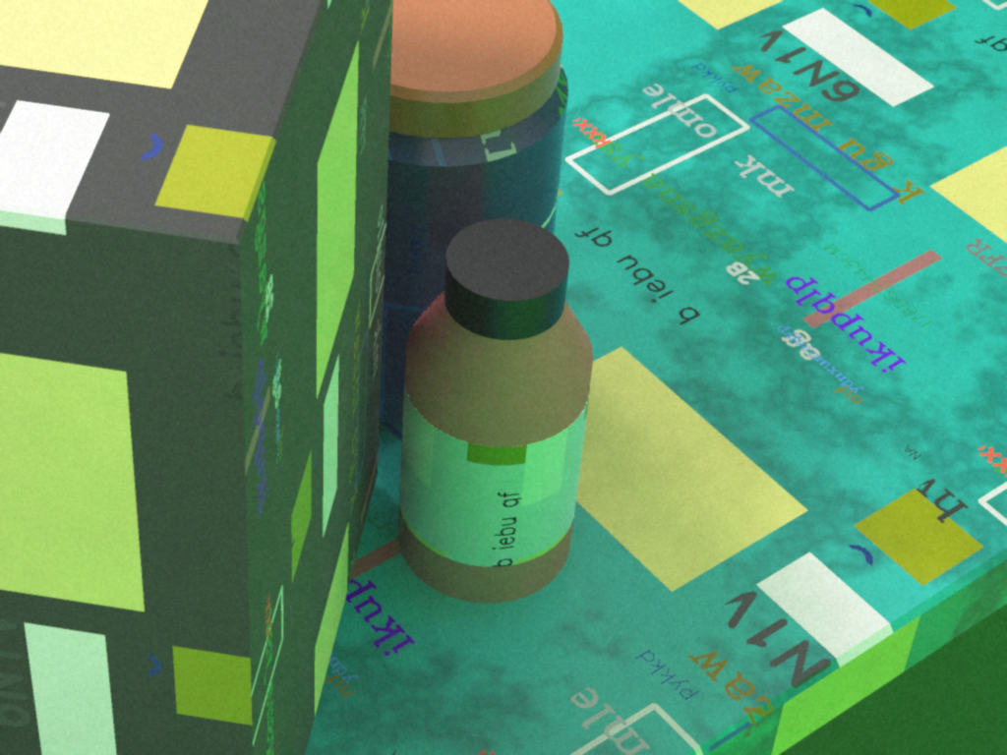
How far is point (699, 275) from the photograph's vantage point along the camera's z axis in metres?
0.703

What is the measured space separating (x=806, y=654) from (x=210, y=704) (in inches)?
7.61

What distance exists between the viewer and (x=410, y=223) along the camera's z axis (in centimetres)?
58.8

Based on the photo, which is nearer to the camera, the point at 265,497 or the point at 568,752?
the point at 265,497

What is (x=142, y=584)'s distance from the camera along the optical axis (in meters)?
0.441

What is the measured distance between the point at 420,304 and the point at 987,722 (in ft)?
1.930

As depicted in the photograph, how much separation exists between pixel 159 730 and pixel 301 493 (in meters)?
0.059

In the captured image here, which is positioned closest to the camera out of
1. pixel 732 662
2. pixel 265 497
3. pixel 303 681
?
pixel 265 497

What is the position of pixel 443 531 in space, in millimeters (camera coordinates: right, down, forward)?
(-16, 40, 588)

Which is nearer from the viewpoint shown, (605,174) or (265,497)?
(265,497)

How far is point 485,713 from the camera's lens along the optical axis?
0.578 meters

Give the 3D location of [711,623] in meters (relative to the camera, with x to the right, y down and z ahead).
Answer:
(0.055, 0.066, 0.603)

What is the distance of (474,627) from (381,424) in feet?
0.257

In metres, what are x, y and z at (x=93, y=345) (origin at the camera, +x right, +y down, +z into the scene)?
(-0.072, -0.006, 0.397)

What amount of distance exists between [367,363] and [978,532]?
18.4 centimetres

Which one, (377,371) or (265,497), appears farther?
(377,371)

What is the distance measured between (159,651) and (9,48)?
12.5 centimetres

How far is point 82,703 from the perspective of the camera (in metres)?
0.471

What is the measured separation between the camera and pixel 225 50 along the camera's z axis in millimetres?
412

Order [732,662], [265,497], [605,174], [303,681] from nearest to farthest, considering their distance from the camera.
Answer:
1. [265,497]
2. [303,681]
3. [732,662]
4. [605,174]

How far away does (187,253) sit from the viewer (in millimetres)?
379

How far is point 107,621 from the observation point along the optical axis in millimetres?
451

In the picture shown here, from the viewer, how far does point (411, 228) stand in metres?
0.589
